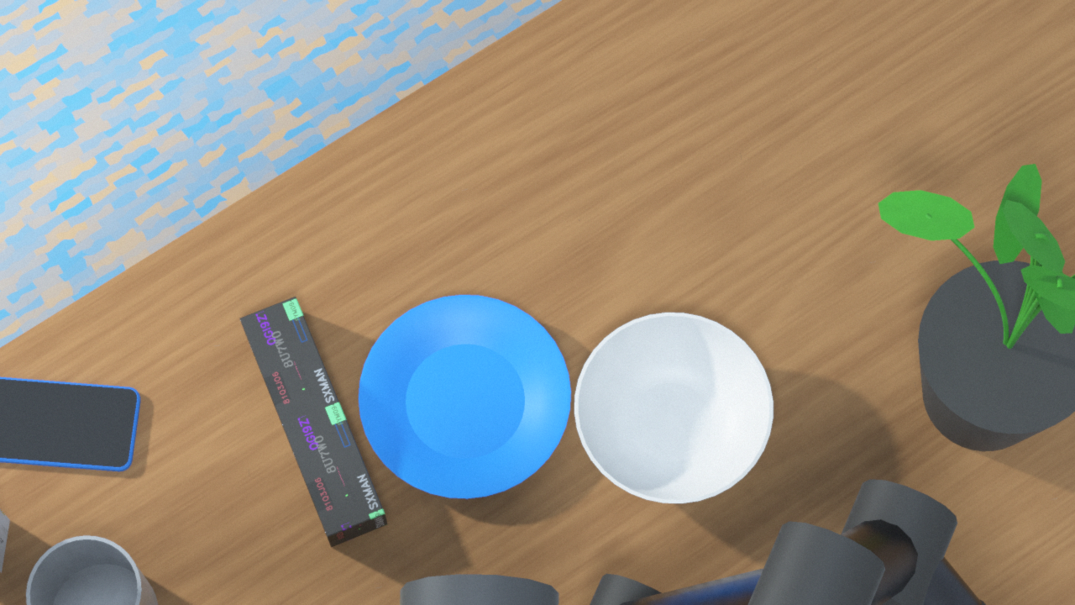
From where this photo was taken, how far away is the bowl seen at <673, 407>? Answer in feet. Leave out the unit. 6.8
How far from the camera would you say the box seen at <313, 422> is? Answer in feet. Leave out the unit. 6.7
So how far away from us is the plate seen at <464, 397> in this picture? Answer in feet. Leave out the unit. 6.8
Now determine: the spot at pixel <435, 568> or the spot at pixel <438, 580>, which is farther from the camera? spot at pixel <435, 568>
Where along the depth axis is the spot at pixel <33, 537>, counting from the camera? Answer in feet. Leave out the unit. 6.7
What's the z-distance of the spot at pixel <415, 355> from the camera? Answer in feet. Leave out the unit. 6.9
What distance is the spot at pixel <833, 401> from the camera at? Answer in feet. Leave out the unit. 6.8
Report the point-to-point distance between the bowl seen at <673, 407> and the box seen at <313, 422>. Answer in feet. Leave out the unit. 1.0
